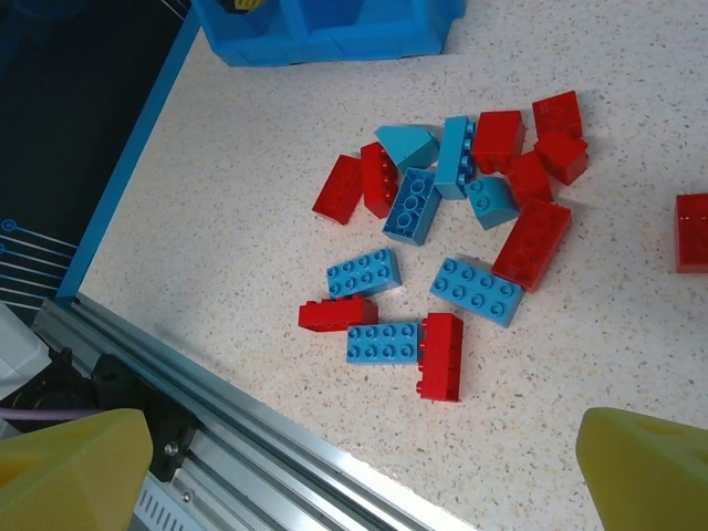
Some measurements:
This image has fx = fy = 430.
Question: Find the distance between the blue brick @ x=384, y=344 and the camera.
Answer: 35.2 cm

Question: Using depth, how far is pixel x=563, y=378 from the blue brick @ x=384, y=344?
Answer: 13.3 cm

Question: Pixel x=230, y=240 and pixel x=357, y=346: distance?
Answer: 22.8 cm

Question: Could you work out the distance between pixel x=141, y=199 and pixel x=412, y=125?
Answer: 42.2 cm

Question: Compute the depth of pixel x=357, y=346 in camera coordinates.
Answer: 36.3 cm

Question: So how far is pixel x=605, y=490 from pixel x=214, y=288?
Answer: 46.4 cm

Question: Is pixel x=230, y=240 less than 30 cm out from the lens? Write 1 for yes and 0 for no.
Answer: 0

